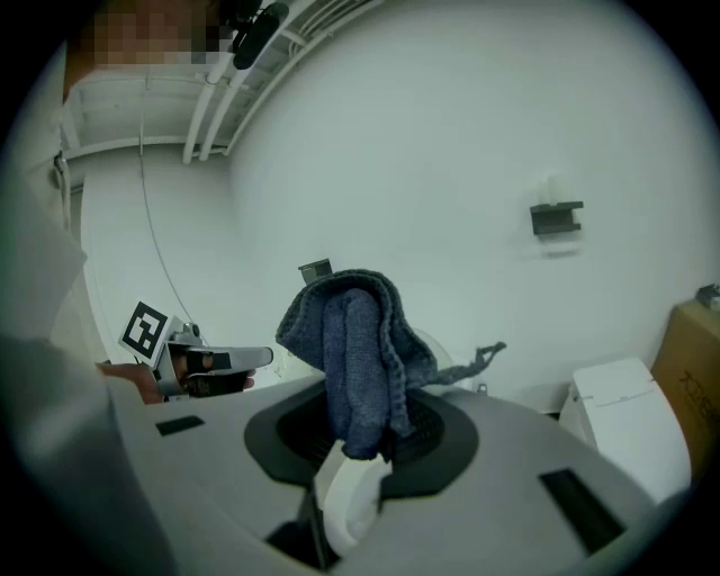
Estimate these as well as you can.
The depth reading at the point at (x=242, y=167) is 46.9 inches.
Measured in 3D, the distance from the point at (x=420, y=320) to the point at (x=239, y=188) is 76.7 inches.
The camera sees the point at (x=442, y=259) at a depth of 25.8 inches.
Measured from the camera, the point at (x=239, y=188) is 51.2 inches away.
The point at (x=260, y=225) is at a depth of 49.4 inches.
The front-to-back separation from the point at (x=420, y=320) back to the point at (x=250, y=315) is 30.5 inches.
